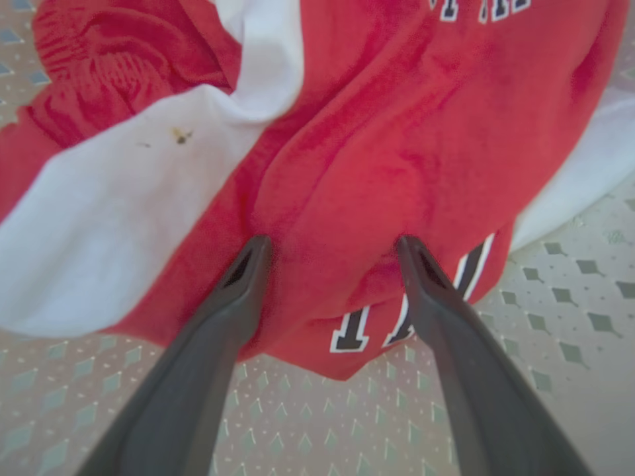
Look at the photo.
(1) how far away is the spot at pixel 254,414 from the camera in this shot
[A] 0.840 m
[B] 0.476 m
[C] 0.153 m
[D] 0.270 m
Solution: C
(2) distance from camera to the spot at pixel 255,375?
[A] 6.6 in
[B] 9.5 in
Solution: A
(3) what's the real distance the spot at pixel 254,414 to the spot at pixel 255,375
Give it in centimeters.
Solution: 1.9 cm.
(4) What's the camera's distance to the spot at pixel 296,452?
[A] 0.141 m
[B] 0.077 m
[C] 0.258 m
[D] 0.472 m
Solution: A
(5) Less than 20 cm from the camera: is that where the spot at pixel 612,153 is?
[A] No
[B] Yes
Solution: B
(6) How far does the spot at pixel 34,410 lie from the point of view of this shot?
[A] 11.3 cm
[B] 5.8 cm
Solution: A
